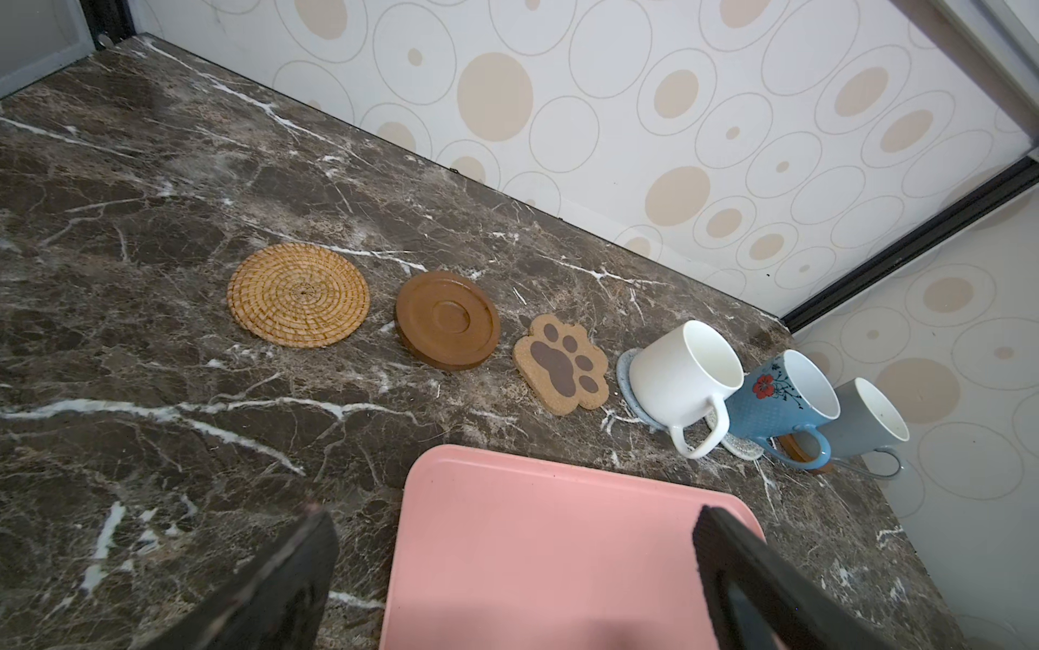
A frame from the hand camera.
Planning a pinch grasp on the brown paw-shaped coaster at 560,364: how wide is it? around 11.2 cm
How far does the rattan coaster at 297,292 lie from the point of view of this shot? around 31.6 cm
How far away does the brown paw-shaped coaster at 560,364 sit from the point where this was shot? around 40.4 cm
